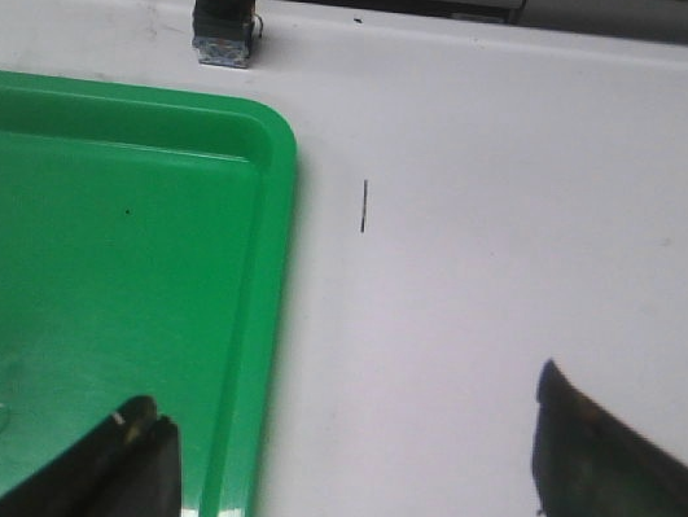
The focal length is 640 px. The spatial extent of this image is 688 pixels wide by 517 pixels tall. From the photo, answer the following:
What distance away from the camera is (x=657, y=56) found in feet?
1.545

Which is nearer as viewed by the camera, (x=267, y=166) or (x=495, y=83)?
(x=267, y=166)

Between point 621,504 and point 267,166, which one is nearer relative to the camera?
point 621,504

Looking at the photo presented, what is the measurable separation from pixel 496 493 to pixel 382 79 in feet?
0.892

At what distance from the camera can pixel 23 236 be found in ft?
1.160

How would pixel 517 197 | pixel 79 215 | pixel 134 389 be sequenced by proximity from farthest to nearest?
pixel 517 197 > pixel 79 215 > pixel 134 389

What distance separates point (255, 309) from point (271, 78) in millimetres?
183

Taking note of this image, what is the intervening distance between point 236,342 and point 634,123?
30.8 centimetres

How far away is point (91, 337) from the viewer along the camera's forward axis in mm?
330

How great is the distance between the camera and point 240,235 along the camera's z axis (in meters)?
0.366

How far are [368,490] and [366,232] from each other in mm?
145

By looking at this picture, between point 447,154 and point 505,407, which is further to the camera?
point 447,154

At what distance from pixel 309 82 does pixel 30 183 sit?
0.185 meters

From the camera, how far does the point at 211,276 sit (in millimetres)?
352

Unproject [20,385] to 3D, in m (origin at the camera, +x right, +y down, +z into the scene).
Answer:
(-0.160, 0.063, 0.315)

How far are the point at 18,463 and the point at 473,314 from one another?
0.792 ft

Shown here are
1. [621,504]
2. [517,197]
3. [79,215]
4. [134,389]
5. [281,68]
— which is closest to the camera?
[621,504]

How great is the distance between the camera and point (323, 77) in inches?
17.07

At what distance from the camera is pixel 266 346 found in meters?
0.310

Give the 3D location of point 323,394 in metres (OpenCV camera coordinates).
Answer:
(-0.011, 0.070, 0.328)

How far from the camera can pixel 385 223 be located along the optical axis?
1.256ft

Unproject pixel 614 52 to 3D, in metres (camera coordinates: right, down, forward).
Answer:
(0.196, -0.149, 0.470)

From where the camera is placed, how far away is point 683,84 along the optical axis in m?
0.461
